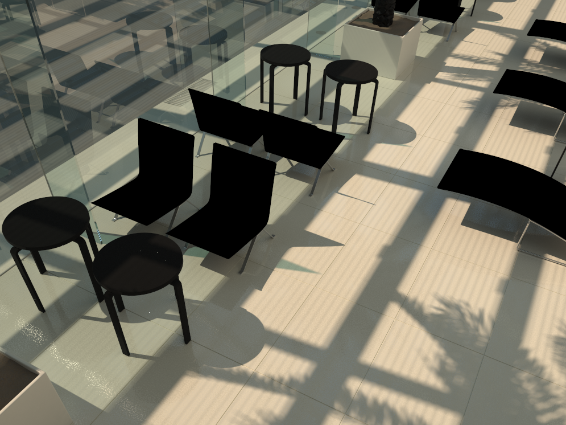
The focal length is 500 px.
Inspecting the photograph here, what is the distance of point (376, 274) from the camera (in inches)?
194

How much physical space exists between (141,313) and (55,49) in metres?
2.43

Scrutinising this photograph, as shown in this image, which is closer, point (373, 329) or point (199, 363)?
point (199, 363)

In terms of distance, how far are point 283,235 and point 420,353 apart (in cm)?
195

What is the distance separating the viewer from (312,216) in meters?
5.64

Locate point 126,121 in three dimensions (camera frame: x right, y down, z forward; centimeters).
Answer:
(-172, -97, 576)

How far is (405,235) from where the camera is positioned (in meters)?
5.43

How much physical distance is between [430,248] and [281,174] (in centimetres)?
205

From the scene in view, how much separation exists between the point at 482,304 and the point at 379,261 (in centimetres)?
108

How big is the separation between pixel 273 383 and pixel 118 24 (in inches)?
150

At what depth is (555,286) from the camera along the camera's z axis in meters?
4.86

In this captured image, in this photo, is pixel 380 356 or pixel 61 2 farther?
pixel 61 2

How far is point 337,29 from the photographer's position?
1028 cm

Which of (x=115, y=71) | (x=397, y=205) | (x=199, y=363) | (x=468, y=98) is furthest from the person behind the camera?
(x=468, y=98)

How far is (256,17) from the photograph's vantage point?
7.58m

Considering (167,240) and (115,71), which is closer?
(167,240)

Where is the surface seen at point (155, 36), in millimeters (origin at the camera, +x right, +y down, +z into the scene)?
(-1381, -1862, 5817)

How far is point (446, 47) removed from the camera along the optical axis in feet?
32.1

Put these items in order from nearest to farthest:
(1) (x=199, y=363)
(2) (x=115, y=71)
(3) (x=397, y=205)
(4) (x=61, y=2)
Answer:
(1) (x=199, y=363) < (4) (x=61, y=2) < (2) (x=115, y=71) < (3) (x=397, y=205)

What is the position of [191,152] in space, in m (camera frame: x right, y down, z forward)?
(-0.93, -0.59, 5.23)

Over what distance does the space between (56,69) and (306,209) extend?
2.77m

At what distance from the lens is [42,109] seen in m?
4.39

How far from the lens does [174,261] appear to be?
12.6ft
